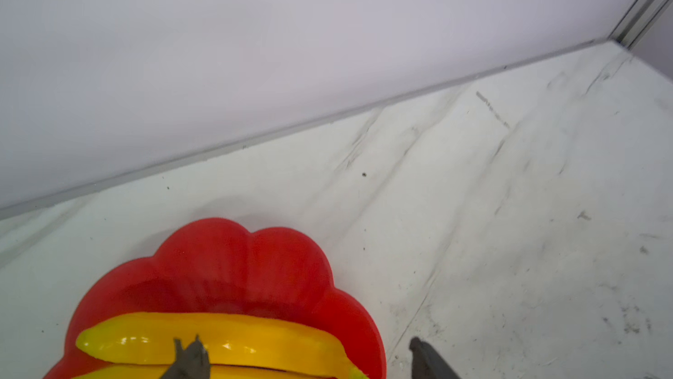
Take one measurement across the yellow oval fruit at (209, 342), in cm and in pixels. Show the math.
True size ~ 18.8 cm
Edges: (88, 329), (347, 357)
Size in pixels = sqrt((347 - 88)**2 + (357 - 329)**2) = 261 px
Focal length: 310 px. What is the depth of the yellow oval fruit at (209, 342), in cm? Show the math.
Distance from the camera = focal length * true size / size in pixels = 310 * 18.8 / 261 = 22.3 cm
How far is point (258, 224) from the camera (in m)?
0.340
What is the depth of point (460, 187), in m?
0.358
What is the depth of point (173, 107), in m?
0.362
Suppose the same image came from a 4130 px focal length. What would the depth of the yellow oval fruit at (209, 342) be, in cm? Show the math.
Distance from the camera = focal length * true size / size in pixels = 4130 * 18.8 / 261 = 297.5 cm
